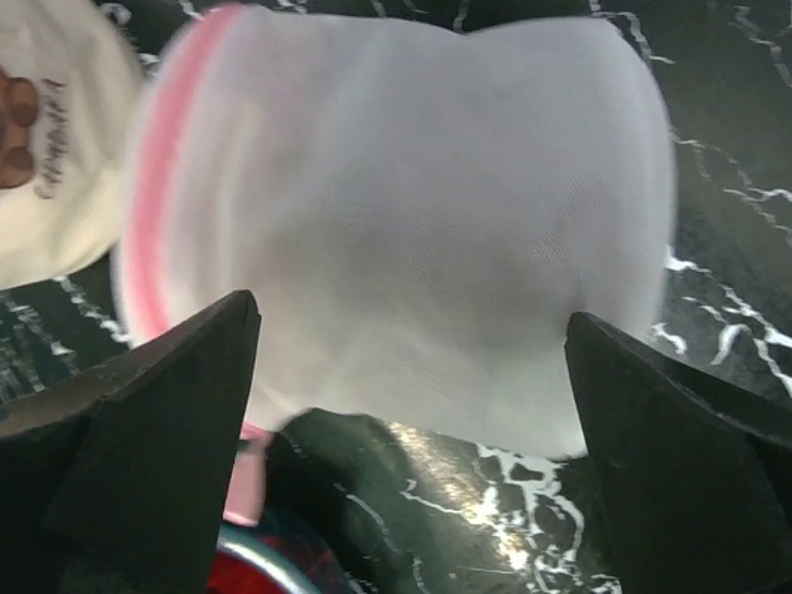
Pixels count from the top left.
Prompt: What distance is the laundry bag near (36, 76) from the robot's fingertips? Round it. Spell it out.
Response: Nine inches.

